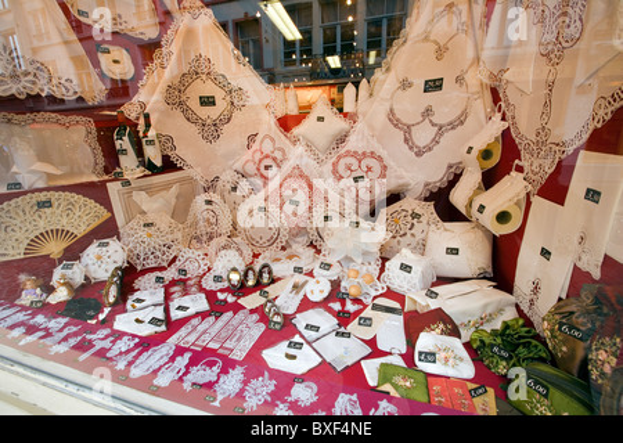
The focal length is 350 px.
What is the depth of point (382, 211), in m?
1.199
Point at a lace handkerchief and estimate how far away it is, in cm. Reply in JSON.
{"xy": [363, 169], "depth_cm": 117.5}
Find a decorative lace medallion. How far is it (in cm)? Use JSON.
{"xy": [151, 240], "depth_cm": 123.5}
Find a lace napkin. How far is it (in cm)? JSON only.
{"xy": [542, 262], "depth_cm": 86.5}
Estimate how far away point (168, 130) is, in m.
1.215
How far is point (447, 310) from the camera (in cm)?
91.9
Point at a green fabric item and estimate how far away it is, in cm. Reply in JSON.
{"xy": [404, 381], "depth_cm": 76.0}
